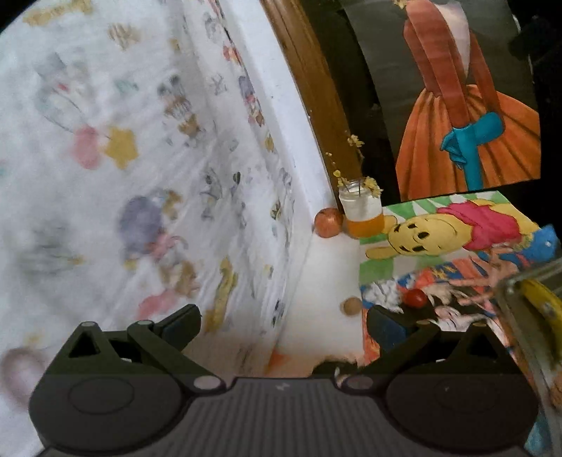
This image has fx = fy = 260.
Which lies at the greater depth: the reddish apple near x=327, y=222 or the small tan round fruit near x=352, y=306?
reddish apple
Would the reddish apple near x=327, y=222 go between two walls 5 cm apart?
no
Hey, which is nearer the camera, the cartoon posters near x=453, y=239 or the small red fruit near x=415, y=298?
small red fruit
